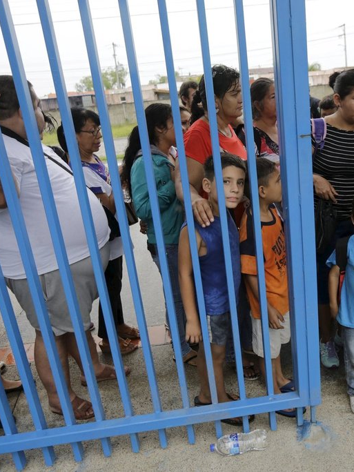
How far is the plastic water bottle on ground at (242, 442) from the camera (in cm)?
203.1
